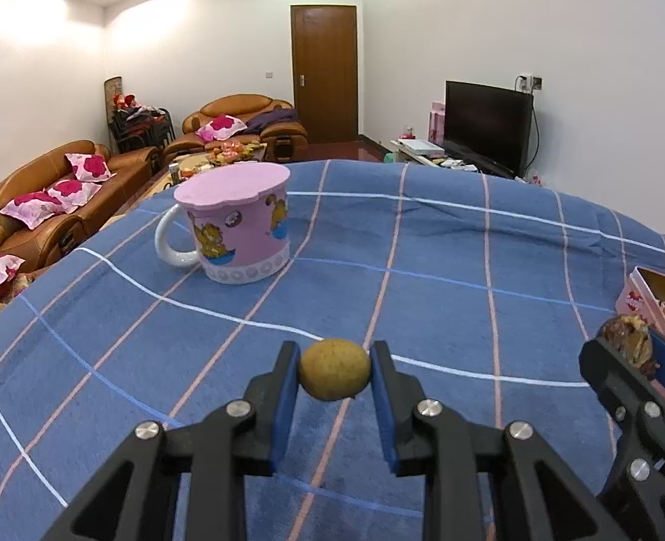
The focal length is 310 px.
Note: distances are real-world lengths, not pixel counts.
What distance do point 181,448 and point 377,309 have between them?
6.85 inches

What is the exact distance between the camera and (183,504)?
0.101 m

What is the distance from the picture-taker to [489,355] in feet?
0.594

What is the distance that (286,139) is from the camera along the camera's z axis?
9.563 ft

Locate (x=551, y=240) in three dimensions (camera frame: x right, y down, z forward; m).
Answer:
(0.218, -0.031, 0.247)

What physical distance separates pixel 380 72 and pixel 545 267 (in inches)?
145.38

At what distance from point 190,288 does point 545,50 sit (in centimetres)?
178.5

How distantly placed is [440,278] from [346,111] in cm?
428.6

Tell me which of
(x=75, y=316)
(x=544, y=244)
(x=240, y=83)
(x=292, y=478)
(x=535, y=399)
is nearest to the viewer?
(x=292, y=478)

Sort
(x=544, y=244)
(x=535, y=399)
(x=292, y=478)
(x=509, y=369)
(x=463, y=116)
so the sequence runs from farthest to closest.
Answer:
1. (x=463, y=116)
2. (x=544, y=244)
3. (x=509, y=369)
4. (x=535, y=399)
5. (x=292, y=478)

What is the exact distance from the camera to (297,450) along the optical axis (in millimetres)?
135

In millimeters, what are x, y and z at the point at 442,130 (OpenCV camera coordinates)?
(780, -999, 1919)

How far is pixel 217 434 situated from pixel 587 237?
349 millimetres

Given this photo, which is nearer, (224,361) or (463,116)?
(224,361)

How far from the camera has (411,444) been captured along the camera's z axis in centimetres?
6.8

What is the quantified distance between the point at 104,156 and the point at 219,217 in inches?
140.33

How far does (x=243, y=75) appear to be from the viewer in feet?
10.819

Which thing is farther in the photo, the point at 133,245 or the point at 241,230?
the point at 133,245

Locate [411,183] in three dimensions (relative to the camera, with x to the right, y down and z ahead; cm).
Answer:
(8.1, -9.0, 30.1)

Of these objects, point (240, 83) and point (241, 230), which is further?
point (240, 83)

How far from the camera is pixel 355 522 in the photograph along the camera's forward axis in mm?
103

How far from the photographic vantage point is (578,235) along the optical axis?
9.42 inches

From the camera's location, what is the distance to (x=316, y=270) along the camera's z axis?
0.865ft
